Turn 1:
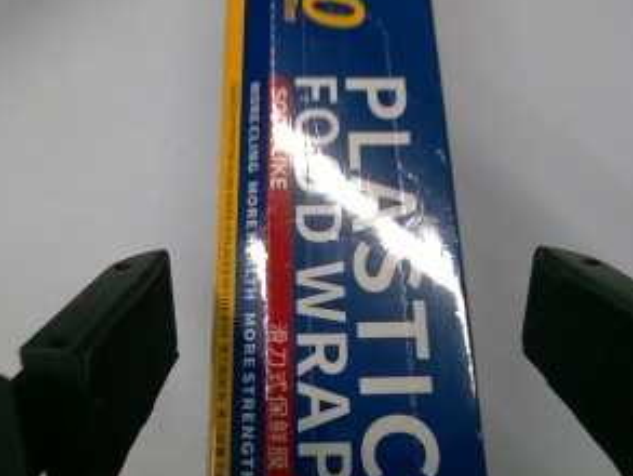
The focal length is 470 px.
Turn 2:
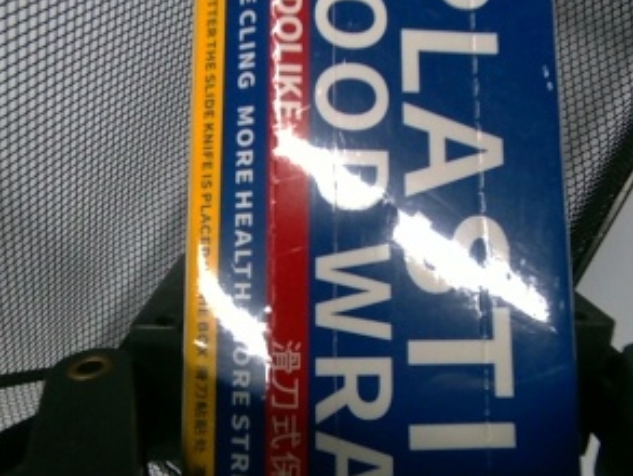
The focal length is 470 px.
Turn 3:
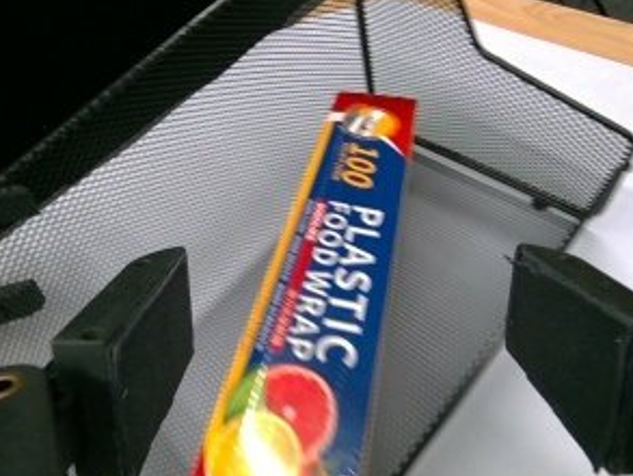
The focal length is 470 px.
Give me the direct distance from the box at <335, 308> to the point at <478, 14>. 39.1 cm
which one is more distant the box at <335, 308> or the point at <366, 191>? The point at <366, 191>
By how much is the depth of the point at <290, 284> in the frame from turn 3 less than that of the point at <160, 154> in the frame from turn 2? 5.8 cm
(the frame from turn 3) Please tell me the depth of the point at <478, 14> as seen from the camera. 45.2 cm
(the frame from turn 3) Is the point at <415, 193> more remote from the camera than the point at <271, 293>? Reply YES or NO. YES
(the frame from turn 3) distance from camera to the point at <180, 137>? 26.7 cm
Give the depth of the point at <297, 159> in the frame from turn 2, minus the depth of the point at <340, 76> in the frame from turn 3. -26.7 cm
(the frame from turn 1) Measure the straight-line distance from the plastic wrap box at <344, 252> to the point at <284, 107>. 3.7 cm
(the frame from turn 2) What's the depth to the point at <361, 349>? 5.6 cm
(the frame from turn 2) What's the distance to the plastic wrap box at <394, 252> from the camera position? 5.7 cm
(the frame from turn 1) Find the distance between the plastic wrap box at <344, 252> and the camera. 9.7 cm
